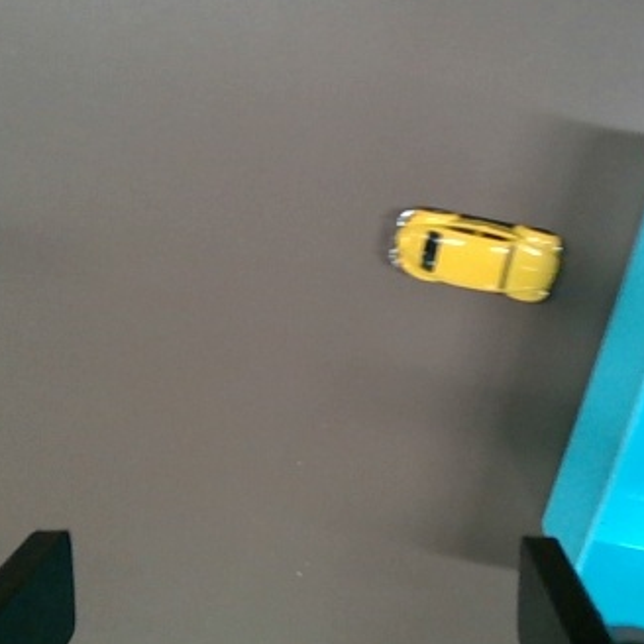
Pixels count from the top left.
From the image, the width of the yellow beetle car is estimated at 4.6 cm.
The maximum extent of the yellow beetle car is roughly 10.7 cm.
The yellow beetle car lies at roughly 48.5 cm from the camera.
